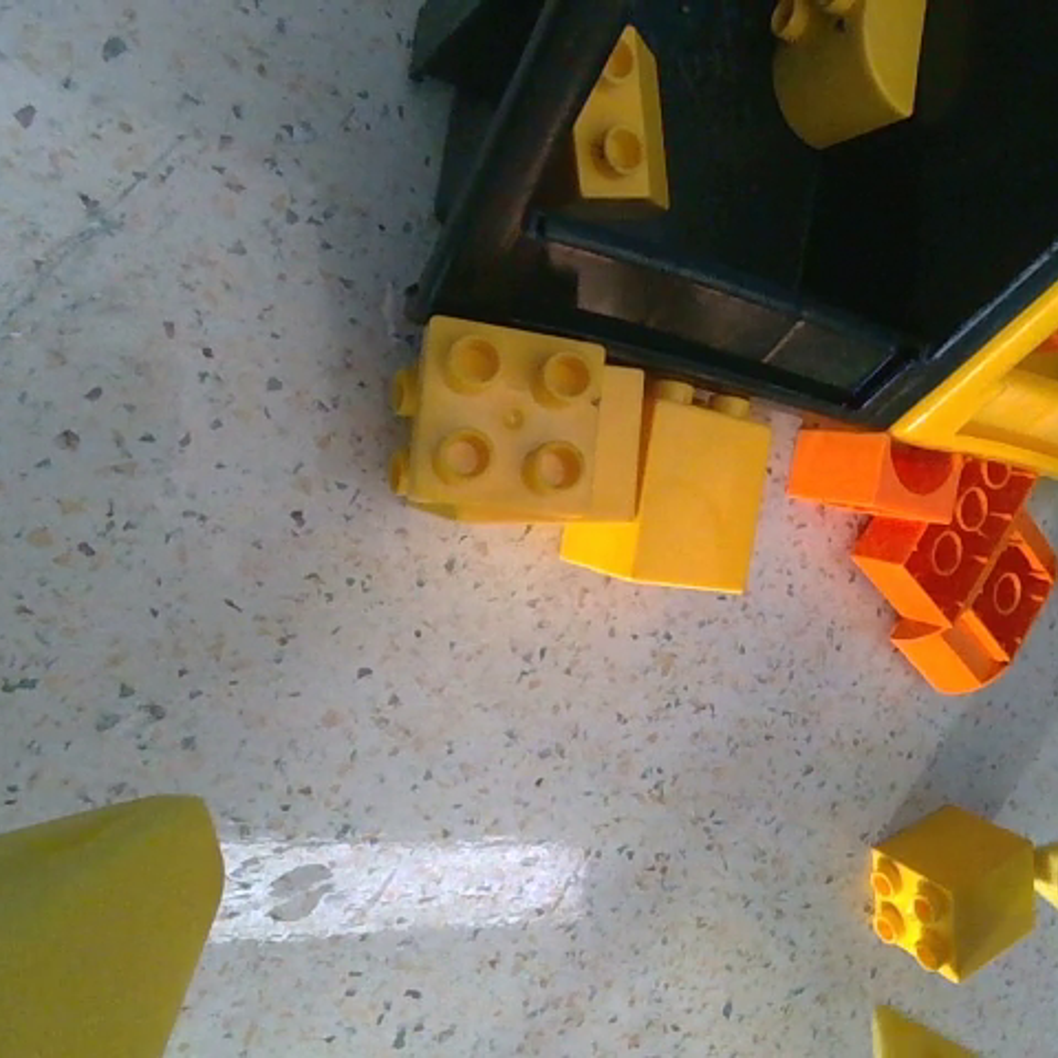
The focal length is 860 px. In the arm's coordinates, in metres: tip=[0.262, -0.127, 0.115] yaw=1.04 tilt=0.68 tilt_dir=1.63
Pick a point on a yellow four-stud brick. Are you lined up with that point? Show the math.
Yellow four-stud brick: pixel (516, 419)
Spot straight below the gripper: (362, 644)
Error right in the image ≈ 0.017 m
Error up in the image ≈ 0.047 m
Image right, in the arm's axes = (cos(yaw), sin(yaw)) = (cos(1.04), sin(1.04)) = (0.506, 0.862)
Image up, in the arm's axes = (-sin(yaw), cos(yaw)) = (-0.862, 0.506)
Move = error right × image right + error up × image up = 0.017 × (0.506, 0.862) + 0.047 × (-0.862, 0.506) = (-0.032, 0.038) m
Target = tip + move = (0.262, -0.127) + (-0.032, 0.038) = (0.230, -0.089) m
Distance to move = √((-0.032)² + 0.038²) = 0.050 m
Lined up (within 0.02 m)? 0.050 ≥ 0.02, so no
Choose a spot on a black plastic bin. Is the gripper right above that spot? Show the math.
Black plastic bin: pixel (693, 309)
Spot straight below the gripper: (362, 644)
Error right in the image ≈ 0.057 m
Error up in the image ≈ 0.068 m
Image right, in the arm's axes = (cos(yaw), sin(yaw)) = (cos(1.04), sin(1.04)) = (0.506, 0.862)
Image up, in the arm's axes = (-sin(yaw), cos(yaw)) = (-0.862, 0.506)
Move = error right × image right + error up × image up = 0.057 × (0.506, 0.862) + 0.068 × (-0.862, 0.506) = (-0.030, 0.084) m
Target = tip + move = (0.262, -0.127) + (-0.030, 0.084) = (0.232, -0.043) m
Distance to move = √((-0.030)² + 0.084²) = 0.089 m
Lined up (within 0.02 m)? 0.089 ≥ 0.02, so no
